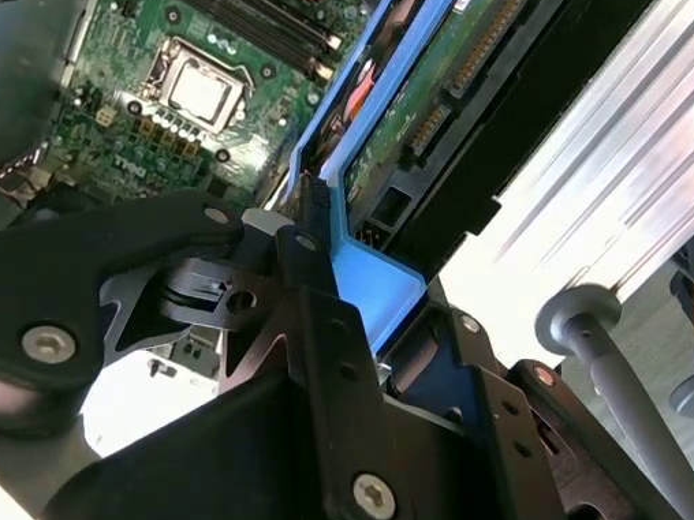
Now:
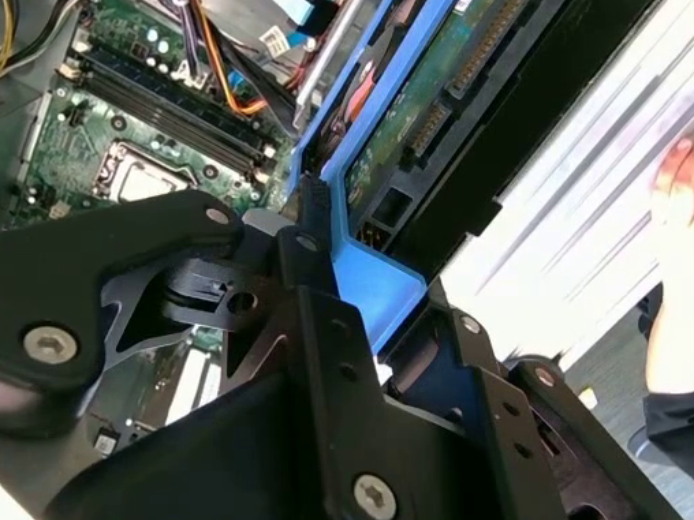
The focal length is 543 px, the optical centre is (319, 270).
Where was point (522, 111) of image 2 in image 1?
moved
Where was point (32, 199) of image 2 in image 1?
[77, 102]
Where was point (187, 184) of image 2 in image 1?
[243, 86]
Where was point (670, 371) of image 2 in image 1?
out of view
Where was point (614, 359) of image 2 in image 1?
[634, 336]
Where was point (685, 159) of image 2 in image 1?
out of view
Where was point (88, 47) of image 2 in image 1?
out of view
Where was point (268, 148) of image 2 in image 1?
[333, 38]
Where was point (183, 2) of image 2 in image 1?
out of view
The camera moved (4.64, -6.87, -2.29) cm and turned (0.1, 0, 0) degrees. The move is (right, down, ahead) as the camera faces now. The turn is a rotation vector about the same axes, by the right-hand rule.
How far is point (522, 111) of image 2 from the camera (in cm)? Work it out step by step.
In image 1: it moved, so can't triangulate
Depth: about 12.3 cm
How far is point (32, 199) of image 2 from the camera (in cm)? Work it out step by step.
In image 1: (77, 102)
Lens distortion: small
With the camera's turn undone = (77, 102) rotated by (-0.1, 0, 0) degrees = (77, 103)
Disparity in y = 103 - 199 = -96 px
Pixels from centre = 103 - 270 = -167 px
Depth = (focal length * move down - pixels from centre * move ahead) / disparity = (543 * (-6.87) - (-167) * (-2.29)) / (-96) = (-3730.41 - 382.43) / (-96) = -4112.84 / (-96) = 42.8 cm
